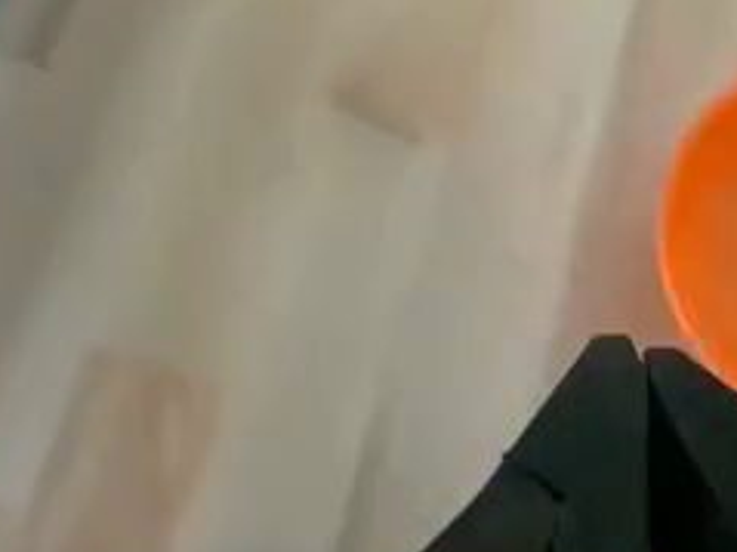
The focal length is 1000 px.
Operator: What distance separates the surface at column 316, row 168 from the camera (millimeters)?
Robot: The camera is 328 millimeters from the surface at column 316, row 168.
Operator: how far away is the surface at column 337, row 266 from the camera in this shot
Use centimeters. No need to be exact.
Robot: I'd say 32 centimeters.
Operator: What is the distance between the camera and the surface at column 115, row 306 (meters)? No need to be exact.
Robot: It's about 0.32 meters away.
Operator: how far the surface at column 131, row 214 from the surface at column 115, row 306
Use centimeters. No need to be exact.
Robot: Straight line: 3 centimeters.
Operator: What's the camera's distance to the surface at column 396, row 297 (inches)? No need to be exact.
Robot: Close to 13 inches.
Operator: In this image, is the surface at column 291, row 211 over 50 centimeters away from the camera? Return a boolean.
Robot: False
